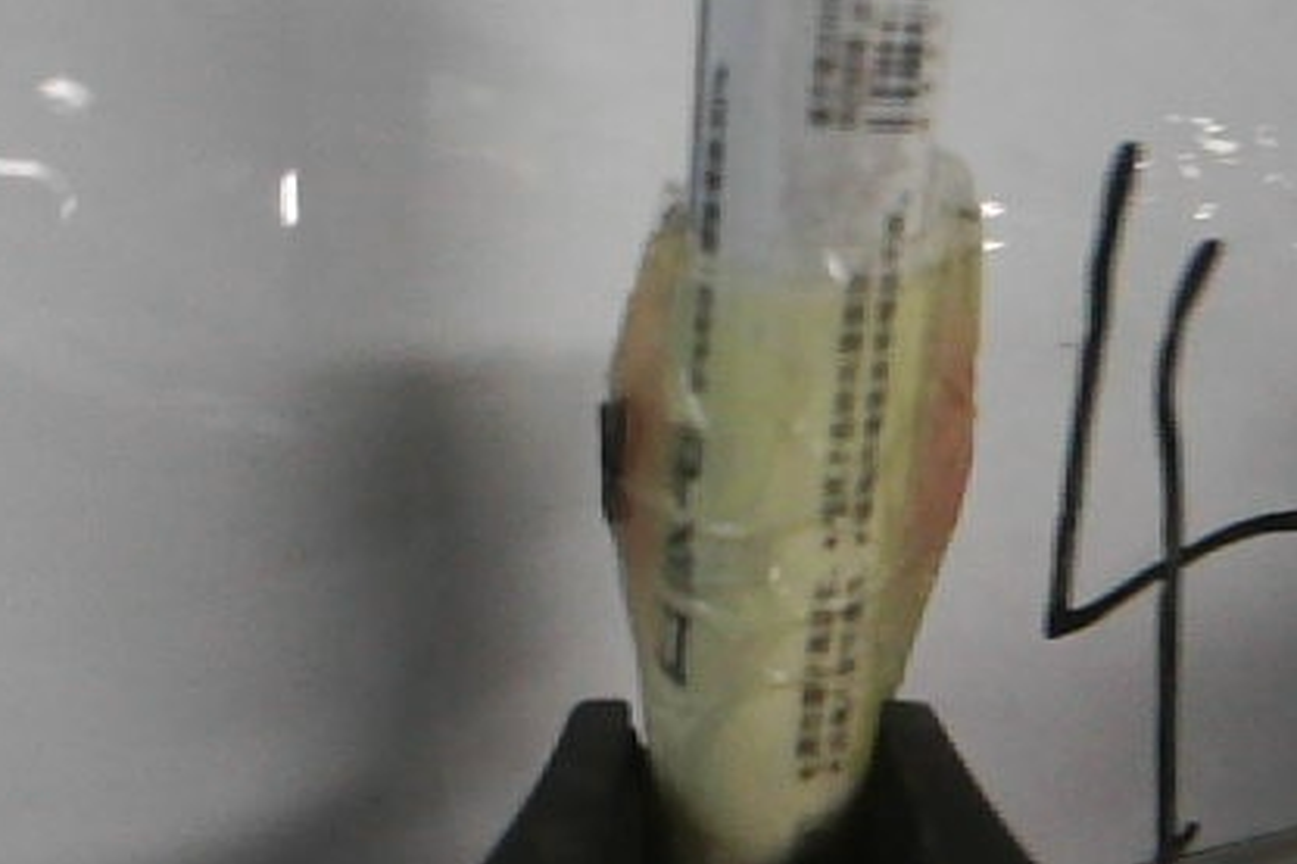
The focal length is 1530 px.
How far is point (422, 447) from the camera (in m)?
0.138
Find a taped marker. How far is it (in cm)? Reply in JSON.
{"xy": [799, 413], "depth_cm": 8.8}
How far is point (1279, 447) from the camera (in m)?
0.195
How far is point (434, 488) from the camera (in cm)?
14.0
